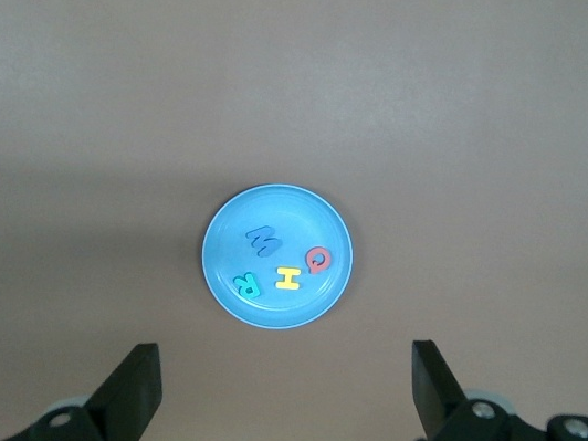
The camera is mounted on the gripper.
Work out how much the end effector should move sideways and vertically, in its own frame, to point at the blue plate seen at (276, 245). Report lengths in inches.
In the gripper's frame, pointing the fingers straight at the blue plate seen at (276, 245) calls for a shift of 1.5 in left and 2.4 in down.
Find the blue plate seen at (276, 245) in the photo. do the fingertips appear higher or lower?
The fingertips are lower in the photo.
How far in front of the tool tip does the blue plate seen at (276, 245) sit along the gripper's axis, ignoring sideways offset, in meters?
The blue plate seen at (276, 245) is 0.411 m ahead.
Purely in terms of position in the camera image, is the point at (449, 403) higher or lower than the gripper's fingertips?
The point at (449, 403) is lower in the camera image.
